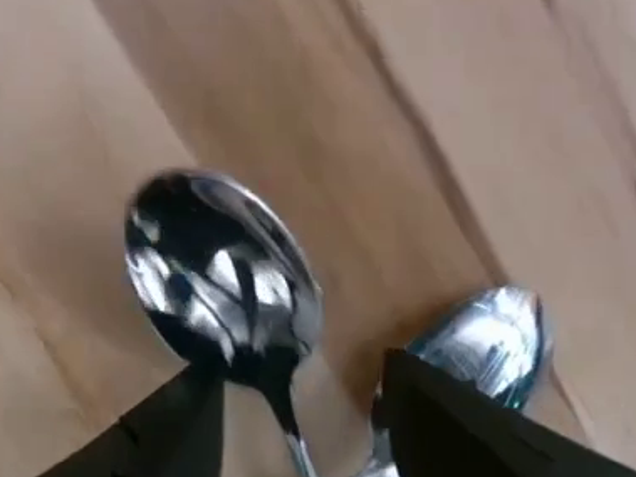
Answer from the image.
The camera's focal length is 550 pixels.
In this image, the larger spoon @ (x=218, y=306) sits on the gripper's left.
